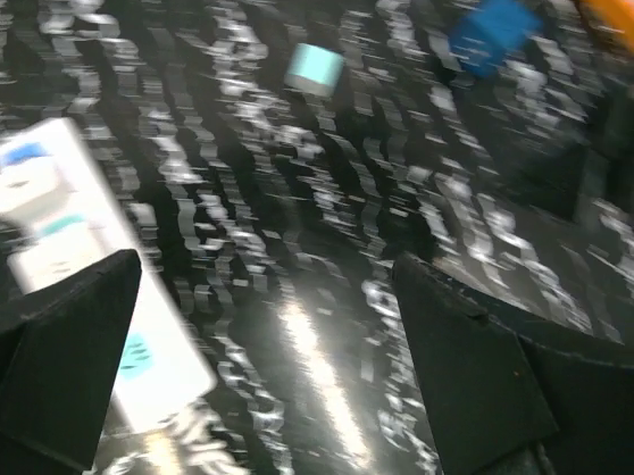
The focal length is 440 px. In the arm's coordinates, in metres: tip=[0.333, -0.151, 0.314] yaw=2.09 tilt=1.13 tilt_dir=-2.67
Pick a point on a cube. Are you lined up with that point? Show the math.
Cube: pixel (314, 71)
Going straight down, the gripper lands at: (237, 303)
Gap right in the picture: about 0.077 m
Gap up in the picture: about 0.249 m
Picture right, in the arm's axes = (cos(yaw), sin(yaw)) = (cos(2.09), sin(2.09)) = (-0.496, 0.868)
Picture up, in the arm's axes = (-sin(yaw), cos(yaw)) = (-0.868, -0.496)
Move = gap right * picture right + gap up * picture up = 0.077 * (-0.496, 0.868) + 0.249 * (-0.868, -0.496) = (-0.254, -0.057) m
Goal = tip + move = (0.333, -0.151) + (-0.254, -0.057) = (0.079, -0.208) m
Length of the move = sqrt((-0.254)^2 + (-0.057)^2) = 0.260 m
Lined up (within 0.02 m)? 0.260 >= 0.02, so no
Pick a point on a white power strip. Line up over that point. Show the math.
White power strip: pixel (47, 185)
Going straight down, the gripper lands at: (237, 303)
Gap right in the picture: about -0.161 m
Gap up in the picture: about 0.089 m
Picture right, in the arm's axes = (cos(yaw), sin(yaw)) = (cos(2.09), sin(2.09)) = (-0.496, 0.868)
Picture up, in the arm's axes = (-sin(yaw), cos(yaw)) = (-0.868, -0.496)
Move = gap right * picture right + gap up * picture up = -0.161 * (-0.496, 0.868) + 0.089 * (-0.868, -0.496) = (0.003, -0.184) m
Goal = tip + move = (0.333, -0.151) + (0.003, -0.184) = (0.336, -0.335) m
Length of the move = sqrt(0.003^2 + (-0.184)^2) = 0.184 m
Lined up already (within 0.02 m)? 0.184 >= 0.02, so no
